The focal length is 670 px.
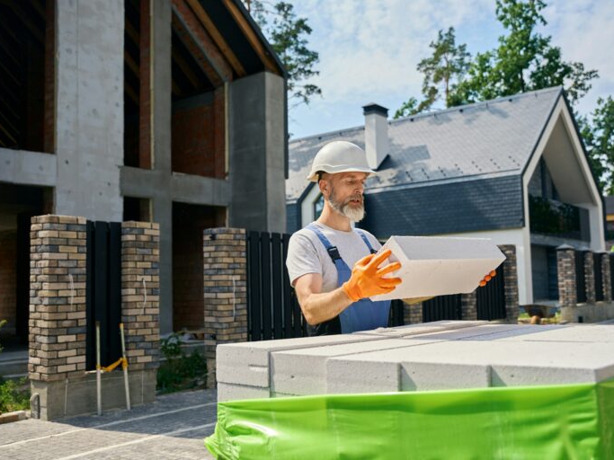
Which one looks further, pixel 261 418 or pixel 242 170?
pixel 242 170

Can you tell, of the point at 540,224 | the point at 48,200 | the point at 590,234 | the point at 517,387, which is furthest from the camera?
the point at 590,234

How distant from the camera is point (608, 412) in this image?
6.84 ft

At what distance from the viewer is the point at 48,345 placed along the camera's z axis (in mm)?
7490

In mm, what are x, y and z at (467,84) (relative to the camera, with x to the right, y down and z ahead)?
(9522, -8592, 39501)

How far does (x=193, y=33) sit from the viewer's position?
15.5 m

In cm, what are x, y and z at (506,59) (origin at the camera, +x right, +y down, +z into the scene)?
(1119, -955, 3744)

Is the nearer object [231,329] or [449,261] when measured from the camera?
[449,261]

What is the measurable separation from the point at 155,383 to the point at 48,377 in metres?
1.43

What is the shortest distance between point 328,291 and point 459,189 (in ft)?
71.1

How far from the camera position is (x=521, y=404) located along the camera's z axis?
215 cm

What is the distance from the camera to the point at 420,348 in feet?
9.27

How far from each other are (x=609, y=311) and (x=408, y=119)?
1159cm

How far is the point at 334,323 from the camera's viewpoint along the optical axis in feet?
12.9

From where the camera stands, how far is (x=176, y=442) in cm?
623

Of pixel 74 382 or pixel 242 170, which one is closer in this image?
pixel 74 382

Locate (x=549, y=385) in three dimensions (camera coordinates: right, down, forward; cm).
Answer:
(76, 49, 210)

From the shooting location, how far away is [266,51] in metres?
15.7

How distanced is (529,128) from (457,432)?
966 inches

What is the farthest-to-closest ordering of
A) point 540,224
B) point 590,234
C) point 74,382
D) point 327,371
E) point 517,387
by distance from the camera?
point 590,234, point 540,224, point 74,382, point 327,371, point 517,387

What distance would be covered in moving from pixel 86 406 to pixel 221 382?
5411mm

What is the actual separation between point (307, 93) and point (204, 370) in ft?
78.9

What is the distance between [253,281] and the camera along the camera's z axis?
10.1 meters
